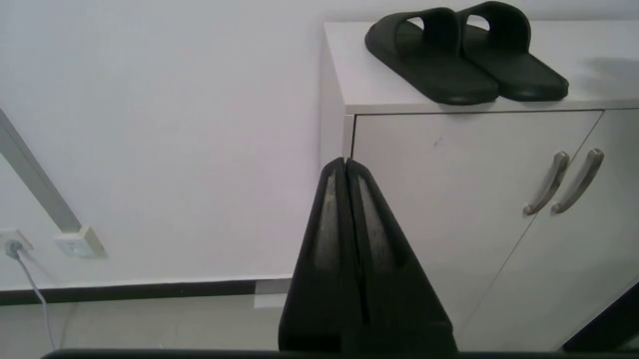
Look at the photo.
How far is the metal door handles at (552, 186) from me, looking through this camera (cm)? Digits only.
32.9

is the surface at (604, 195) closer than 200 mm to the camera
no

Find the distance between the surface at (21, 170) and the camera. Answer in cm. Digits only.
54.9

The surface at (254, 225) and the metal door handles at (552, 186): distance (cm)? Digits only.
52.7

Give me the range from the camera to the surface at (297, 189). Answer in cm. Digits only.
63.2

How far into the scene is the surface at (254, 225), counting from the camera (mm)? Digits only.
689

